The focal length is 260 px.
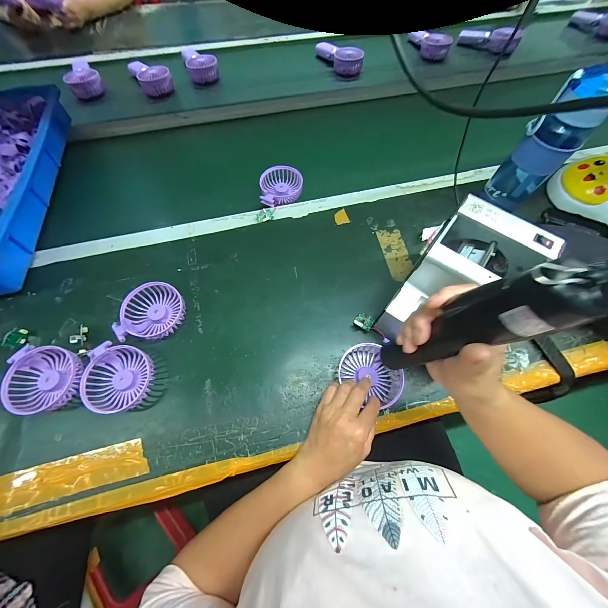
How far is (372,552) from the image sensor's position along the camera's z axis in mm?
217

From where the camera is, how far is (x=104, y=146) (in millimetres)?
644

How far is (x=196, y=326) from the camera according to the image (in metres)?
0.417

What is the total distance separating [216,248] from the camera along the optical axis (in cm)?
47.6

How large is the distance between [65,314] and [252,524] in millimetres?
428

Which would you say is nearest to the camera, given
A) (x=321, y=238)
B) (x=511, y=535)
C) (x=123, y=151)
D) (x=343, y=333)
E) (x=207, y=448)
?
(x=511, y=535)

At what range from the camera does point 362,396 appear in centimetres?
32.1

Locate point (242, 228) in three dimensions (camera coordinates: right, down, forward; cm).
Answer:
(-11.7, -14.5, 49.2)

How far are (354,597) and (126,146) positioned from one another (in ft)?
3.069

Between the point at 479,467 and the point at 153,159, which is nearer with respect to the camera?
the point at 479,467

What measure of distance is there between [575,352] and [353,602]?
1.491ft

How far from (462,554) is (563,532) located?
0.104 meters

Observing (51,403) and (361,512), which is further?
(51,403)

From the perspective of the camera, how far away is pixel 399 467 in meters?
0.299

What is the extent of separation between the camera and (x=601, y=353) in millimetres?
393

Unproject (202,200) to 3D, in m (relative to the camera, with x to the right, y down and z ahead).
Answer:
(-0.312, -0.317, 0.788)

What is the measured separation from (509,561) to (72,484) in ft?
1.560

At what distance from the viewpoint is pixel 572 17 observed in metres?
0.874

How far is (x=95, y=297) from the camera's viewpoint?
0.434m

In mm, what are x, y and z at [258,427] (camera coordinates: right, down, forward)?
(-63, 173, 360)

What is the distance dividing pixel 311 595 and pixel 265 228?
48.2 cm

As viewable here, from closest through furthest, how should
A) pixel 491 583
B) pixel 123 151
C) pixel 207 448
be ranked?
pixel 491 583
pixel 207 448
pixel 123 151

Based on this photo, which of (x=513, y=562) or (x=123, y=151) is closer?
(x=513, y=562)
